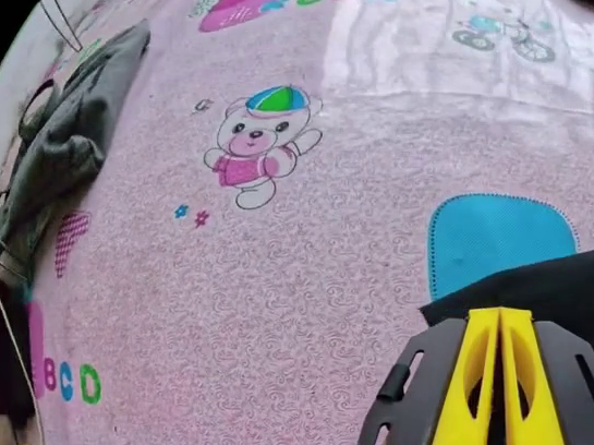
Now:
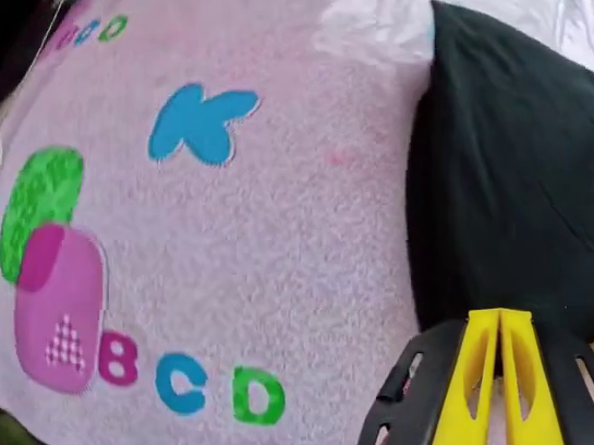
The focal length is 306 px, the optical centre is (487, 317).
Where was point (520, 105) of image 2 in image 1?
hidden
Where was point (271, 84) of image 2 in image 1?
out of view
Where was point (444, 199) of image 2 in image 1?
out of view
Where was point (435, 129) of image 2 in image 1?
out of view
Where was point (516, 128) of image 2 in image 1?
out of view
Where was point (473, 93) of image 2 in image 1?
out of view
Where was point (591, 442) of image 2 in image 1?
on the gripper
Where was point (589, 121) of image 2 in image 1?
out of view
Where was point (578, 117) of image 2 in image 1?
out of view
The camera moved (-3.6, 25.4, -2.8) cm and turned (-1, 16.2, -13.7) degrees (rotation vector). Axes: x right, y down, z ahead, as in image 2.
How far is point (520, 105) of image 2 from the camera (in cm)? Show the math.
Match in image 1: hidden, so can't triangulate
Estimated depth ≈ 22.5 cm
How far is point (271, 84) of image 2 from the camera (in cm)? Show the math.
Match in image 1: out of view, so can't triangulate
Estimated depth ≈ 15.9 cm
